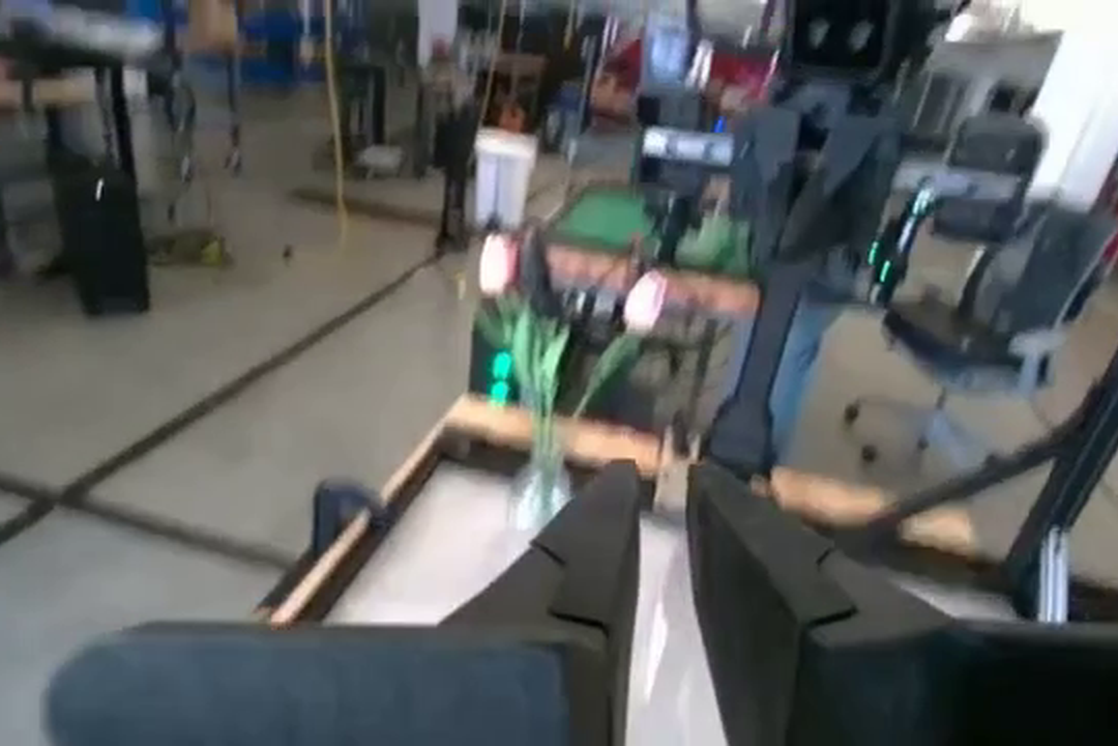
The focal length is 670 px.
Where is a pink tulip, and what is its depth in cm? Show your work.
Pixel: (646, 297)
Opposite edges: (634, 332), (655, 271)
Apparent span = √((655 - 634)² + (332 - 271)²) = 65 px
Actual span ≈ 6.0 cm
Distance = focal length × actual span / apparent span = 670 × 6.0 / 65 = 61.8 cm
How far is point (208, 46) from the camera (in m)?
4.63
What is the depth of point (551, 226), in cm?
202.0
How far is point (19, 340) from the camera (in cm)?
258.3
